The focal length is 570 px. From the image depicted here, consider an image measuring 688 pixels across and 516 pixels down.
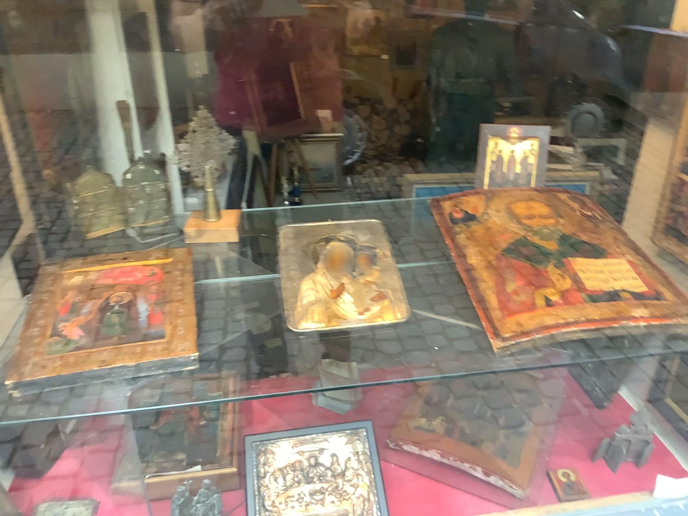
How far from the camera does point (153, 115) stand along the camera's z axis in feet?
2.09

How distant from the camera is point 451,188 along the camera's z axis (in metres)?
0.78

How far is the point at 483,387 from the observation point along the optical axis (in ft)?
3.07

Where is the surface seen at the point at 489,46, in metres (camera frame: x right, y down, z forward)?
(0.17, -0.24, 0.66)

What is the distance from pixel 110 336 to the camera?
0.93 m

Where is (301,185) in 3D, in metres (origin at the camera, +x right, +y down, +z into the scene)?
(-0.05, -0.09, 0.71)

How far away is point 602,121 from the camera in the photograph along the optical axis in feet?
2.39

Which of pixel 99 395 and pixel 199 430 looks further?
pixel 199 430

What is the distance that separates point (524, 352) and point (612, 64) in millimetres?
461

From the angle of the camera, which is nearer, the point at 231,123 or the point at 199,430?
the point at 231,123

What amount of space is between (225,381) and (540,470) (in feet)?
2.42

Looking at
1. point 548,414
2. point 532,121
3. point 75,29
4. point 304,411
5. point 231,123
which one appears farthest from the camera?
point 548,414

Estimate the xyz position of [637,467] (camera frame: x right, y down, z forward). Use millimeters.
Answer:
(640, 448, 1229)

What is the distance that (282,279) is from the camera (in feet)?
2.57

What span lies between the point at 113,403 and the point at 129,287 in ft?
0.78

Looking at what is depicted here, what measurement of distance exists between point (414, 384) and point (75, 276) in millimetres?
622

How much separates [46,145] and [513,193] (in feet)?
1.89

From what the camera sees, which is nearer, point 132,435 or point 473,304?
point 473,304

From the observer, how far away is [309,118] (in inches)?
26.3

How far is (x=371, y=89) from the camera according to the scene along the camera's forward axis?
662 millimetres

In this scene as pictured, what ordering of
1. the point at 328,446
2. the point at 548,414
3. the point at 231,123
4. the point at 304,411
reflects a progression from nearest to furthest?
the point at 231,123, the point at 304,411, the point at 548,414, the point at 328,446

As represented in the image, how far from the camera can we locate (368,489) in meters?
1.11

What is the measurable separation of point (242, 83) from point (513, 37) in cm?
31
